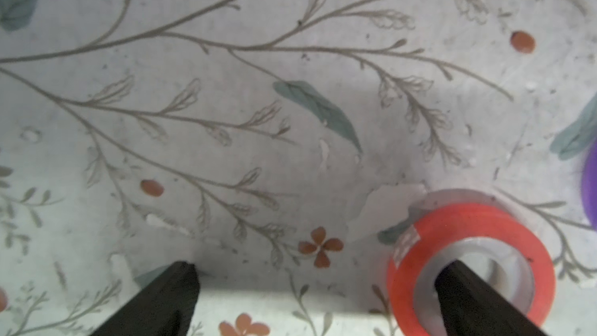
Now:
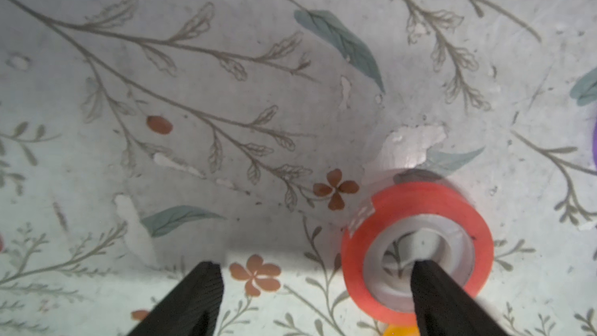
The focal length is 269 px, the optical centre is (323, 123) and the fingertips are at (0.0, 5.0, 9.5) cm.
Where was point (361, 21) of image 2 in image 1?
[335, 88]
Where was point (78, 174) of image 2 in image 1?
[78, 234]
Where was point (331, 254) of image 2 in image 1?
[320, 313]
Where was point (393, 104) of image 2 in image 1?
[372, 163]
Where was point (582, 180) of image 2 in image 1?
[577, 236]
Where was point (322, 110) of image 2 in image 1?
[303, 171]
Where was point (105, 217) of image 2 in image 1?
[101, 276]
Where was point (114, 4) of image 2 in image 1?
[113, 83]
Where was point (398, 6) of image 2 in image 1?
[369, 74]
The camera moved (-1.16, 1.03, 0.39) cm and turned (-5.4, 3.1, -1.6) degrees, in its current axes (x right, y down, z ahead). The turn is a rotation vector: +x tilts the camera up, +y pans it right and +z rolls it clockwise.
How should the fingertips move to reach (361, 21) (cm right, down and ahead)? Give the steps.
Match in image 1: (335, 88)
Lens distortion: small, but non-square pixels can throw off triangulation
Depth ≈ 8.0 cm
Right of the camera = (x - centre x) · depth / focal length = (361 - 323) · 8.0 / 269 = 1.1 cm
Down from the camera = (y - centre y) · depth / focal length = (21 - 123) · 8.0 / 269 = -3.0 cm
Offset = (right, down, depth) - fingertips = (1.1, -3.0, 8.0) - (0.0, 5.0, 9.5) = (1.1, -8.0, -1.5) cm
Is that point where the fingertips would close? no
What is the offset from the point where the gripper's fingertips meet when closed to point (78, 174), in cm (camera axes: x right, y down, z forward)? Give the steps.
Match in image 1: (78, 234)
Lens distortion: small, but non-square pixels can throw off triangulation
Depth ≈ 9.2 cm
Right of the camera = (x - centre x) · depth / focal length = (78 - 323) · 9.2 / 269 = -8.4 cm
Down from the camera = (y - centre y) · depth / focal length = (174 - 123) · 9.2 / 269 = 1.7 cm
Offset = (right, down, depth) - fingertips = (-8.4, 1.7, 9.2) - (0.0, 5.0, 9.5) = (-8.4, -3.3, -0.3) cm
Is that point where the fingertips would close? no
